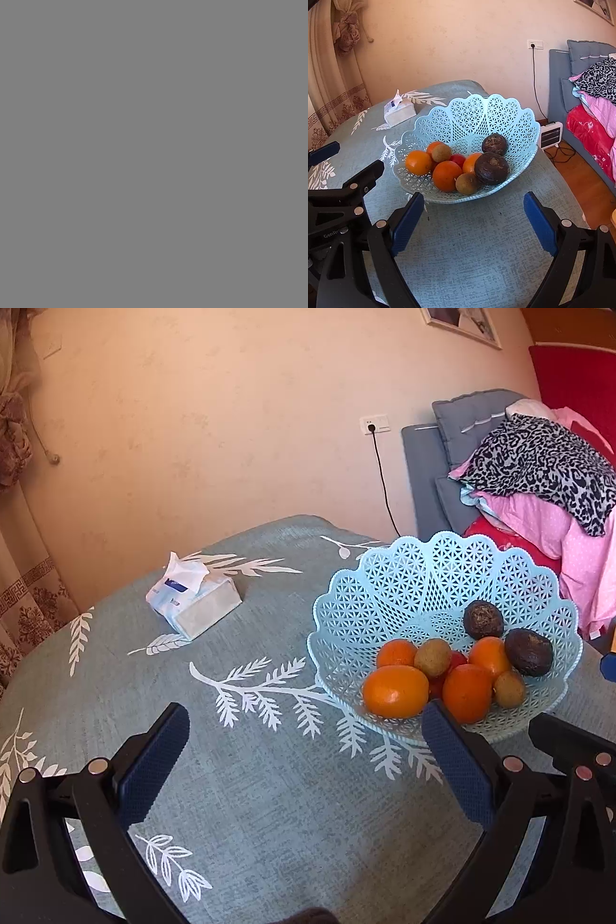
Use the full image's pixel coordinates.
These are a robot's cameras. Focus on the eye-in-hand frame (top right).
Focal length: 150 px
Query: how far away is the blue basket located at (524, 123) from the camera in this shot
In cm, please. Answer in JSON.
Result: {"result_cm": 20.0}
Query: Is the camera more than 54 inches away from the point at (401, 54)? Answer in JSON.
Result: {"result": false}
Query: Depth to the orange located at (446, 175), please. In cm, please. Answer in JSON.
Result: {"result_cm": 17.0}
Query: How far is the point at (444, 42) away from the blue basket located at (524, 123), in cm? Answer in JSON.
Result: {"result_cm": 109.7}
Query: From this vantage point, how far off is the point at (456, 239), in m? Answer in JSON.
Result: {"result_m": 0.145}
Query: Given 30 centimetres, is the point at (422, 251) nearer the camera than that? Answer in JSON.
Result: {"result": true}
